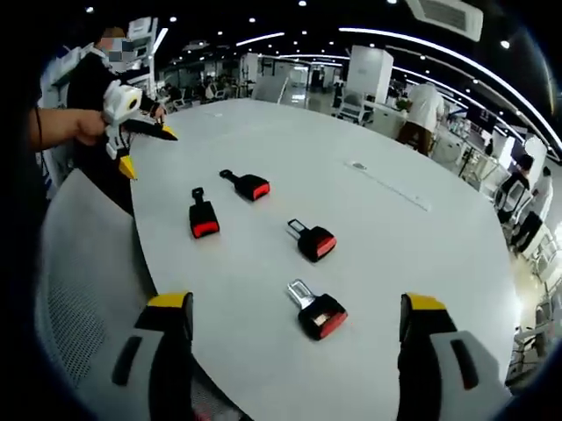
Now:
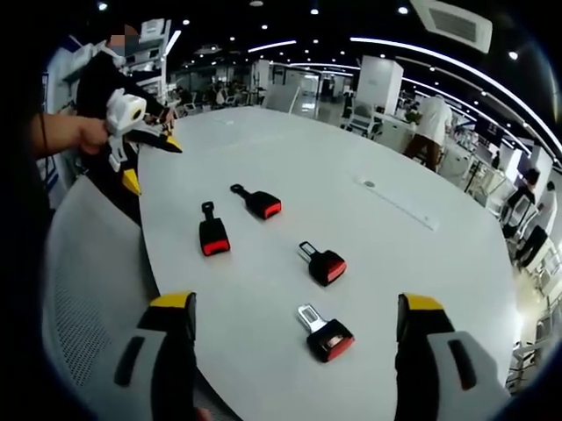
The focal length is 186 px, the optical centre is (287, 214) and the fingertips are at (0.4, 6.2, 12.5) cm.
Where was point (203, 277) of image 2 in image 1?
[193, 259]
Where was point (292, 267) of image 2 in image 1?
[281, 245]
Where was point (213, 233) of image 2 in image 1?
[203, 216]
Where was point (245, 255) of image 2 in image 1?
[234, 236]
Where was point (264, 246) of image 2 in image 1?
[253, 226]
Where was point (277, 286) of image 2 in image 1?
[267, 263]
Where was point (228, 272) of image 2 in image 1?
[218, 253]
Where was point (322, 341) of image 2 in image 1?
[314, 317]
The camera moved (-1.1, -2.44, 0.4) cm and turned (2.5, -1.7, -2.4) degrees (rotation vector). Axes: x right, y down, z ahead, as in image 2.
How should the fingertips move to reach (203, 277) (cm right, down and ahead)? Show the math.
Same point in image 1: (193, 259)
Lens distortion: too large to triangulate
Depth ≈ 26.6 cm
Right of the camera ≈ -13.7 cm
Down from the camera ≈ 10.3 cm
Offset = (right, down, depth) - fingertips = (-13.7, 10.3, 26.6) - (0.4, 6.2, 12.5) = (-14.1, 4.1, 14.1) cm
If I closed now, would that point be between the fingertips? no
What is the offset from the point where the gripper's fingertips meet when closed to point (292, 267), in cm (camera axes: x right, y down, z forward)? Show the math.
Same point in image 1: (281, 245)
Lens distortion: too large to triangulate
Depth ≈ 29.8 cm
Right of the camera ≈ 0.8 cm
Down from the camera ≈ 8.9 cm
Offset = (right, down, depth) - fingertips = (0.8, 8.9, 29.8) - (0.4, 6.2, 12.5) = (0.4, 2.7, 17.3) cm
If I closed now, would that point be between the fingertips? no
